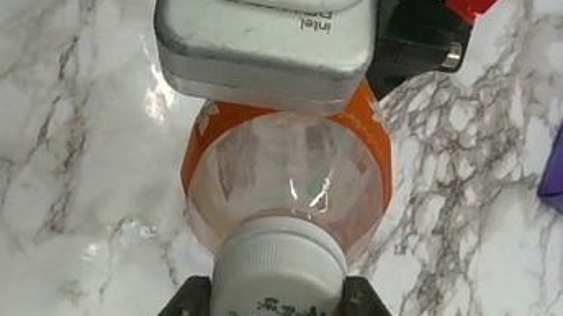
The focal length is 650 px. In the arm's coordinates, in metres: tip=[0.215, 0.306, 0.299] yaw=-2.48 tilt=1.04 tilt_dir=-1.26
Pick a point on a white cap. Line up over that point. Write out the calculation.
White cap: pixel (279, 275)
Where the gripper would land: (280, 294)
Gap right in the image ≈ -0.008 m
Gap up in the image ≈ 0.004 m
Image right, in the arm's axes = (cos(yaw), sin(yaw)) = (cos(-2.48), sin(-2.48)) = (-0.789, -0.614)
Image up, in the arm's axes = (-sin(yaw), cos(yaw)) = (0.614, -0.789)
Move = gap right × image right + gap up × image up = -0.008 × (-0.789, -0.614) + 0.004 × (0.614, -0.789) = (0.009, 0.002) m
Target = tip + move = (0.215, 0.306) + (0.009, 0.002) = (0.224, 0.308) m
Distance to move = √(0.009² + 0.002²) = 0.009 m
Lined up before the move (within 0.02 m)? 0.009 < 0.02, so yes
